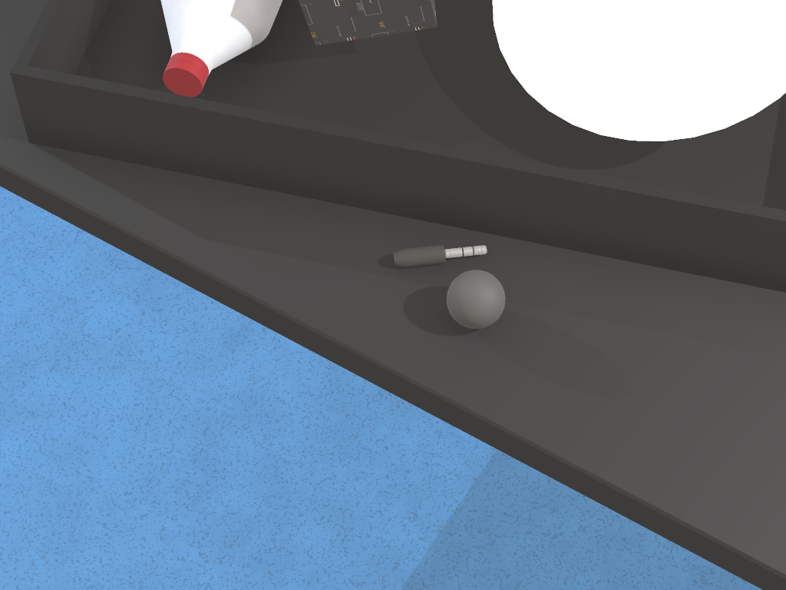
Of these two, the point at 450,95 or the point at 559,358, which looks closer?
the point at 559,358

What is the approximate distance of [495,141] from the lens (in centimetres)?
125.7

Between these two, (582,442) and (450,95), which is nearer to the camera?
(582,442)

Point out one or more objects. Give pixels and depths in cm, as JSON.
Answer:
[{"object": "plug", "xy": [433, 255], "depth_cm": 118.5}]

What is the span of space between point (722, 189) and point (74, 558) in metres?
0.864

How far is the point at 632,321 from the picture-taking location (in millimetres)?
1165

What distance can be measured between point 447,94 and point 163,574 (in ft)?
2.323

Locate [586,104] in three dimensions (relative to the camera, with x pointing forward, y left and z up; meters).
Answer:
(1.212, -0.138, 0.136)

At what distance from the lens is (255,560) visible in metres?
1.773

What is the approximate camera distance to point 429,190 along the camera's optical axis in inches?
46.76

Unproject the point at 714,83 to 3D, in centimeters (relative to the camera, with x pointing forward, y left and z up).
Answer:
(119.8, -22.6, 14.9)

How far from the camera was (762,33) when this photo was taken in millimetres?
1207

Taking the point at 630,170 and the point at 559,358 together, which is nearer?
the point at 559,358

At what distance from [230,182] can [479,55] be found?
22.2cm

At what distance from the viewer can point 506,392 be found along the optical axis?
1132 mm

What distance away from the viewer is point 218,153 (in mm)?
1215

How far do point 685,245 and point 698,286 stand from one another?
1.38 inches

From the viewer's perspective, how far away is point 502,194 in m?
1.172
